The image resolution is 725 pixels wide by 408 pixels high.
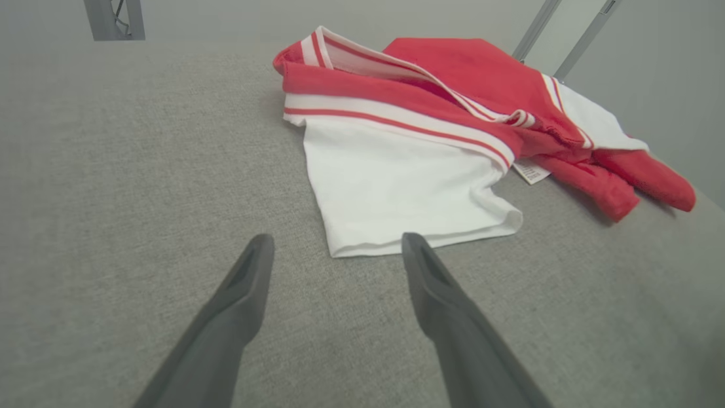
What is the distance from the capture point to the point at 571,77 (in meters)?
0.906

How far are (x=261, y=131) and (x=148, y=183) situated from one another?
0.238 feet

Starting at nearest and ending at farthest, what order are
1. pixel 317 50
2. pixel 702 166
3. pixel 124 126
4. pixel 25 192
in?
pixel 25 192 < pixel 124 126 < pixel 317 50 < pixel 702 166

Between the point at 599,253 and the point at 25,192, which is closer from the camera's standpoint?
the point at 25,192

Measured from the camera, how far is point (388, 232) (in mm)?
165

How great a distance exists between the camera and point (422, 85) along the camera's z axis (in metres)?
0.228

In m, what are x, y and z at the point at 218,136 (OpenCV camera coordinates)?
(-0.083, -0.039, 0.182)

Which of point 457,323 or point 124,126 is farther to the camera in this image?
point 124,126

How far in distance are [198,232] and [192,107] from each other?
0.328 feet

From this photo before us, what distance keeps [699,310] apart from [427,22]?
2.337 feet

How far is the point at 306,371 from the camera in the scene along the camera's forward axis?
11.4 centimetres

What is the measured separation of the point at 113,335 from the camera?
10.0 cm

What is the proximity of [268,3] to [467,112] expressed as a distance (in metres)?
0.486

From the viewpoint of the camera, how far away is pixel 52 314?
97mm

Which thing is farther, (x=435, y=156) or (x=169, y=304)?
(x=435, y=156)

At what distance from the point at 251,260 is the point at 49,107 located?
0.171 metres

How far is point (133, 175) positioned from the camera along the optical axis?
145 mm

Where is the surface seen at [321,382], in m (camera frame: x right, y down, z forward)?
(-0.015, 0.065, 0.113)

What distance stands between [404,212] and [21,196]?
0.573 ft

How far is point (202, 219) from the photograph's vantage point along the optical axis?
0.141 m

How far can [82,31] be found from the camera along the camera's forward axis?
1.423 feet

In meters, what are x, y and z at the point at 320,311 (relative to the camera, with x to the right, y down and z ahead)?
(-0.017, 0.044, 0.130)

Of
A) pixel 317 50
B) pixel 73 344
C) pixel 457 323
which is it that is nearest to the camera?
pixel 457 323
